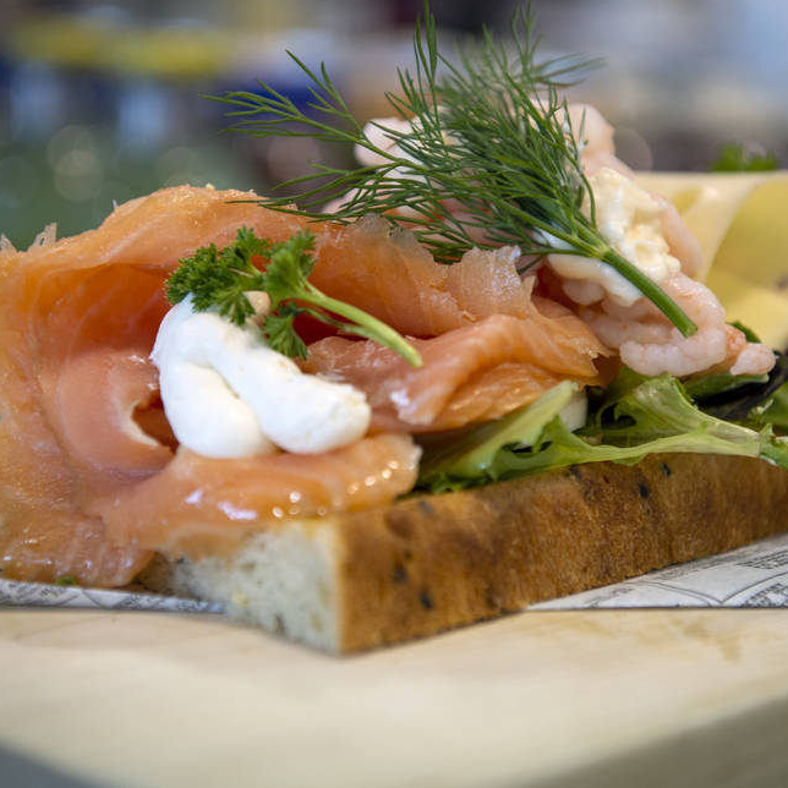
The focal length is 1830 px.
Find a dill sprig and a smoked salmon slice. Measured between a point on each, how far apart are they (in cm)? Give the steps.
Dill sprig: at (455, 154), depth: about 28.4 cm
Smoked salmon slice: at (102, 398), depth: about 26.5 cm
Gap in the image plane: about 6.4 cm
Depth gap = 28.4 - 26.5 = 1.9 cm
Straight-line distance = sqrt(gap in the image plane^2 + depth gap^2) = sqrt(6.4^2 + 1.9^2) = 6.7 cm
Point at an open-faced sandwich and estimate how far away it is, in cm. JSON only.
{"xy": [444, 376], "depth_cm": 25.2}
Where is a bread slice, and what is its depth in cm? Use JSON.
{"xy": [512, 543], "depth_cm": 25.8}
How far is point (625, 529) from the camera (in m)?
0.274
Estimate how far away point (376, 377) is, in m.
0.258
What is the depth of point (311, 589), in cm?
24.2
